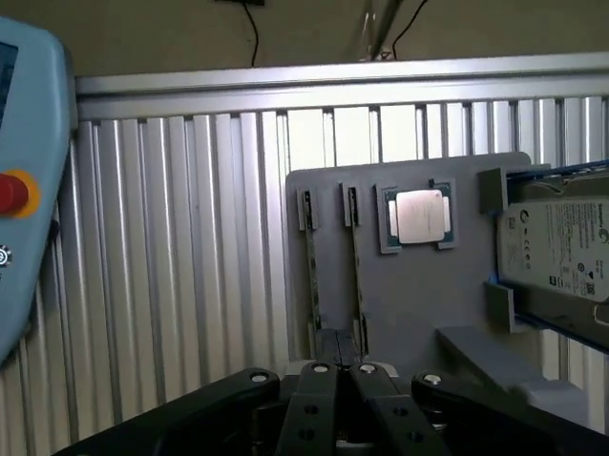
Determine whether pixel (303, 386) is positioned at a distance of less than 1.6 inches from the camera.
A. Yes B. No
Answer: B
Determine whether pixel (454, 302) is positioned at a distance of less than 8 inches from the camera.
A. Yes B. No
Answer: B
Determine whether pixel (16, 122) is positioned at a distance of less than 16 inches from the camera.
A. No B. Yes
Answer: B
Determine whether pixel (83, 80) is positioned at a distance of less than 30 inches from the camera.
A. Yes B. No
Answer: A
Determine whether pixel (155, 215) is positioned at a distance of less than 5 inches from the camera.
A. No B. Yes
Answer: A
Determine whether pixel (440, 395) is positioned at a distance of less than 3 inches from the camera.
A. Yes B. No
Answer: B
